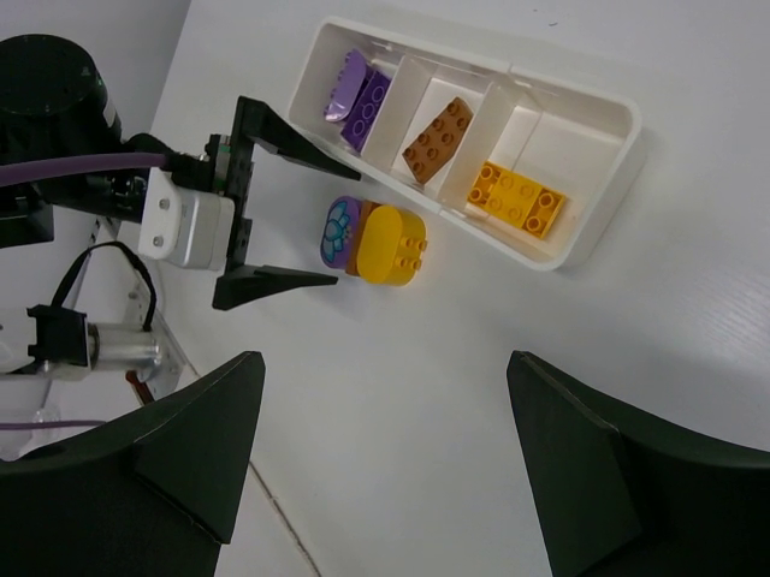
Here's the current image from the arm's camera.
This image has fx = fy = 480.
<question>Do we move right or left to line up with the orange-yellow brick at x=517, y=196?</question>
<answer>right</answer>
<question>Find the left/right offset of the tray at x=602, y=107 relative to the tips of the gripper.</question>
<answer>11.7 centimetres right</answer>
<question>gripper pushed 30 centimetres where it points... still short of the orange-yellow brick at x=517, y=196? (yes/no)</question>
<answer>no</answer>
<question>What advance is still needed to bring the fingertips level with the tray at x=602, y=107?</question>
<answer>approximately 16.0 centimetres</answer>
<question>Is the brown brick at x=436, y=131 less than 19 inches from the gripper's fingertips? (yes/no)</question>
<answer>yes</answer>
